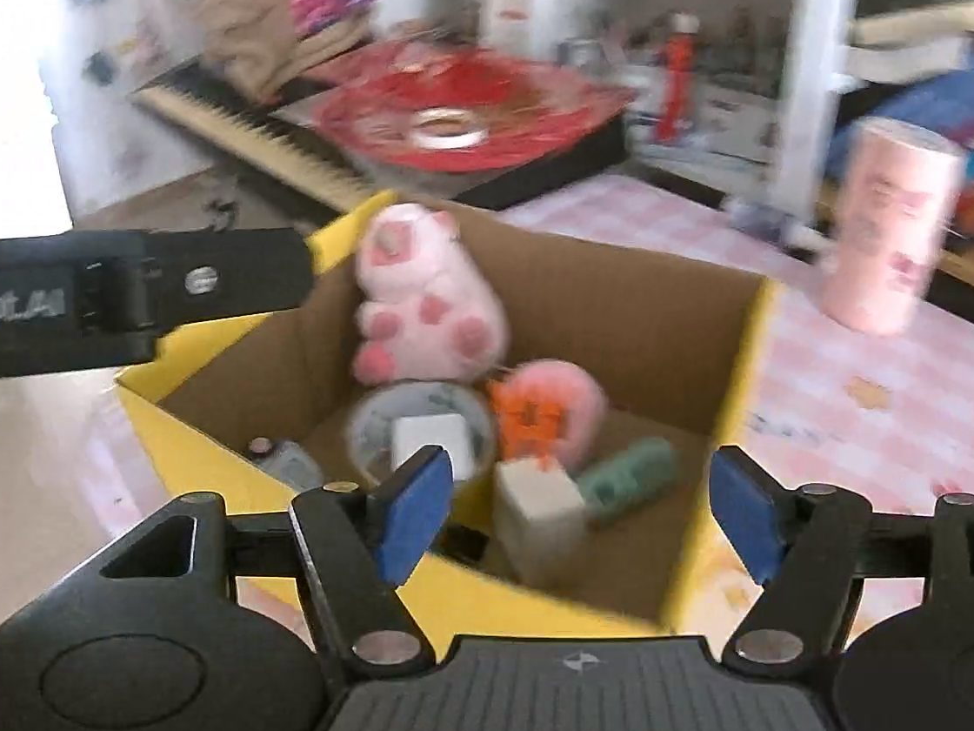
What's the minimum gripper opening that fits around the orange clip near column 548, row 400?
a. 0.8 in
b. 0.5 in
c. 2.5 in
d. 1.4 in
d
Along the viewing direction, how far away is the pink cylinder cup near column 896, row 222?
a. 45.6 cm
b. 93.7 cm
a
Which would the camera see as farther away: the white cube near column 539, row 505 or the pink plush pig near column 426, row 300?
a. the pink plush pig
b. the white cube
a
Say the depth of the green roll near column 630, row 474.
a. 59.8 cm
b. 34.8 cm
b
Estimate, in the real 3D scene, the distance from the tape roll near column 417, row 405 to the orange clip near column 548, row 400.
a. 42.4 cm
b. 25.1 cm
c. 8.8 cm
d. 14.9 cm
c
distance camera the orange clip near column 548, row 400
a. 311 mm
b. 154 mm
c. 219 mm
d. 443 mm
a
